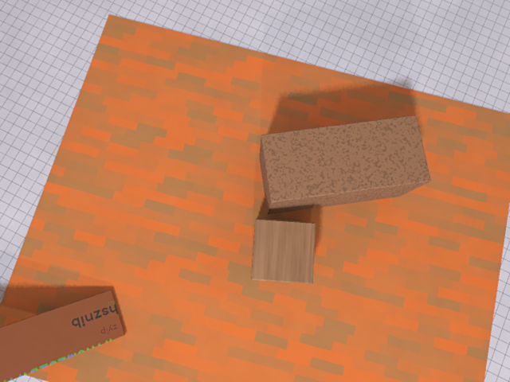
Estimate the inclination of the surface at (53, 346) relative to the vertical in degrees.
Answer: 67
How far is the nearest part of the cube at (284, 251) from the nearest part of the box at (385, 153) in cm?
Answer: 1.1
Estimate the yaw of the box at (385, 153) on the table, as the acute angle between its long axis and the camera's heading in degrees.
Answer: 79
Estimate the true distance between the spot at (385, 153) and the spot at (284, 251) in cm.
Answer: 11.4
